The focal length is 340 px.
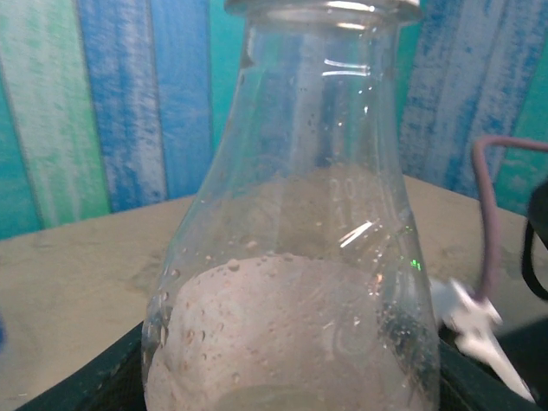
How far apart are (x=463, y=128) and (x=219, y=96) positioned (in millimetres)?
521

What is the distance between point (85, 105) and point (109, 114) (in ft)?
0.112

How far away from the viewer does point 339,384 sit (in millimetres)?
65

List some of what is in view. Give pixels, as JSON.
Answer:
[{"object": "purple cable", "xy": [486, 214]}]

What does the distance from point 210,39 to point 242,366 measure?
0.586 meters

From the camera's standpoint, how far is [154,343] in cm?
7.1

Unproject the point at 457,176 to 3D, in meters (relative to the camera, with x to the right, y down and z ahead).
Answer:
(0.414, -0.064, 0.755)

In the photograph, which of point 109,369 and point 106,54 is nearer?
point 109,369

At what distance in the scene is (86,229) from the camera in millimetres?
484

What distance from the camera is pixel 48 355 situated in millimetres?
293

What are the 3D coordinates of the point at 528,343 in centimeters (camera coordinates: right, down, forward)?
(14.5, 7.9, 19.0)

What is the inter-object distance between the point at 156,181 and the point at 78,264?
208mm

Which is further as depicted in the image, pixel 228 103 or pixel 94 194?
pixel 228 103

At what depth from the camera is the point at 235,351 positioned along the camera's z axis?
0.067m

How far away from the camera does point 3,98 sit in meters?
0.417

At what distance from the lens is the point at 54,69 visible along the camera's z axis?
0.439 meters

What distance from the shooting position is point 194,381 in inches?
2.58

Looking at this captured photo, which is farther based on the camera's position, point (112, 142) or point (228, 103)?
point (228, 103)
